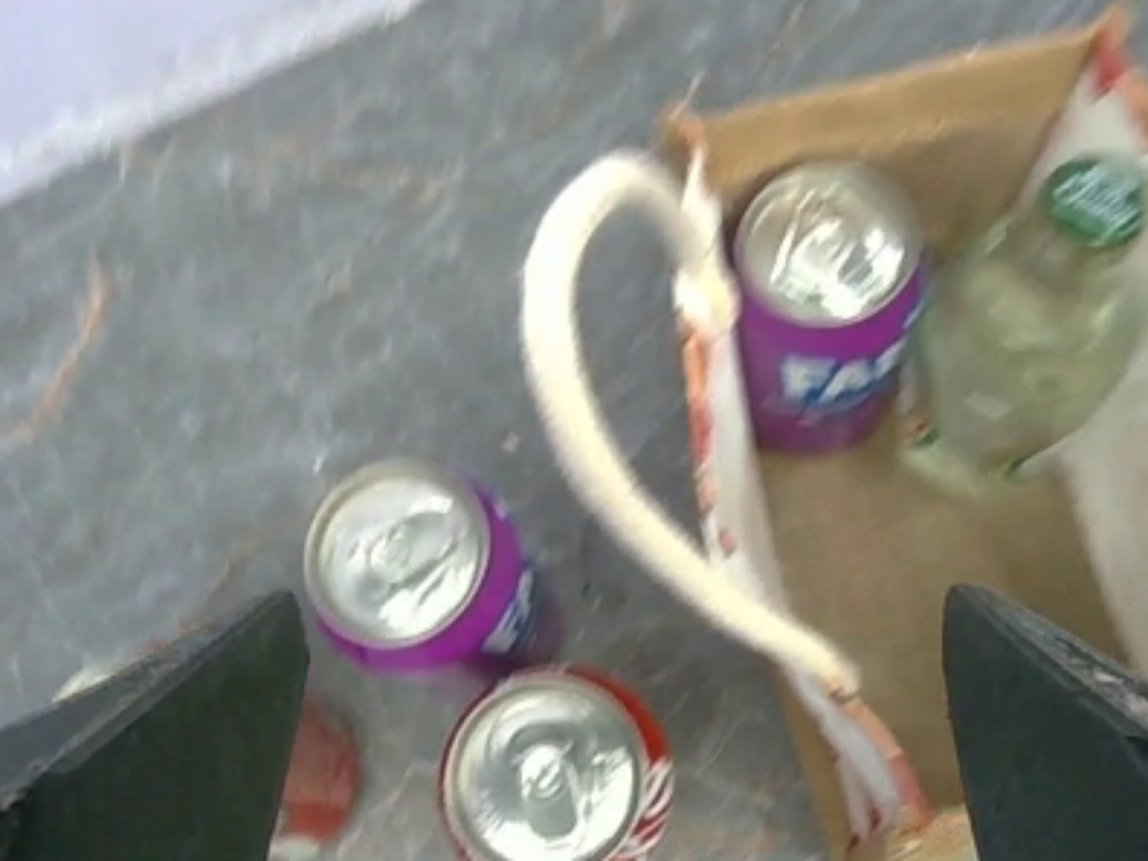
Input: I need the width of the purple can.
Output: ~0.07 m
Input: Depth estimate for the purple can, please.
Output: ~0.33 m
